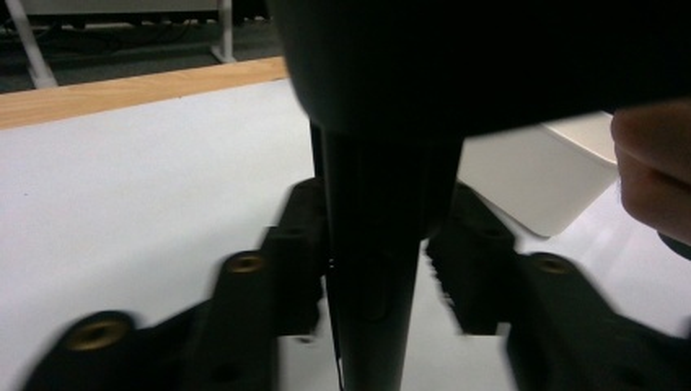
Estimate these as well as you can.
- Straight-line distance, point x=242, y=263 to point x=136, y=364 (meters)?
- 0.026 meters
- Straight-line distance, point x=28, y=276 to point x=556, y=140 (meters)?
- 0.370 meters
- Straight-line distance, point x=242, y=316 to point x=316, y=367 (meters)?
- 0.159 meters
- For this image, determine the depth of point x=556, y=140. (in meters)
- 0.277 meters
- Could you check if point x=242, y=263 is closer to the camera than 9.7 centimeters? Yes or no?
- yes
